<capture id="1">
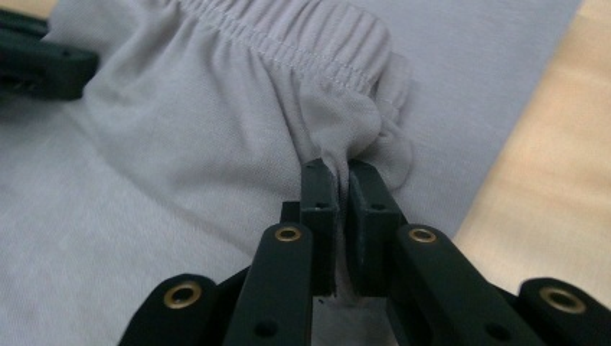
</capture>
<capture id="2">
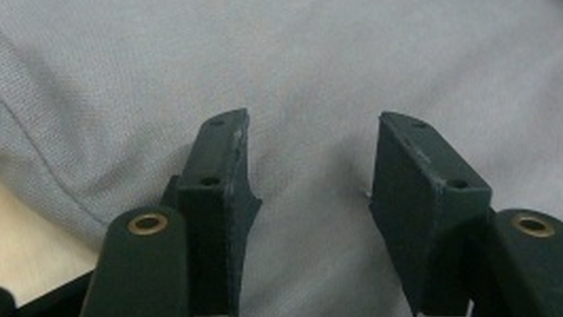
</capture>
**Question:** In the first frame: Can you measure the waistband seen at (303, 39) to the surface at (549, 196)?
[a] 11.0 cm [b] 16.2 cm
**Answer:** a

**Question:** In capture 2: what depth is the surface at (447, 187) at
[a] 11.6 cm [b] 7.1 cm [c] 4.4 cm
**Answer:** b

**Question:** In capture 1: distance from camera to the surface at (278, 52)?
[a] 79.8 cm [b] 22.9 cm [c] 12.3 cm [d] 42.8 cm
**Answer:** c

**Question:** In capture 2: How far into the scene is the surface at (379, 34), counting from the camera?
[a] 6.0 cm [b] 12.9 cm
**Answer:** b

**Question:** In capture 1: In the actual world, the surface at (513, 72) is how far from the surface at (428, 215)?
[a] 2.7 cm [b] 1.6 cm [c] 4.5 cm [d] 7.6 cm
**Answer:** d

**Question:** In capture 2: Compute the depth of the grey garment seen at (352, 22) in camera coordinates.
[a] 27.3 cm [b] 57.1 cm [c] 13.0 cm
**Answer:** c

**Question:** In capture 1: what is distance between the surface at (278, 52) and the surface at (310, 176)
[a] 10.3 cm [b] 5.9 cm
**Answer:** b

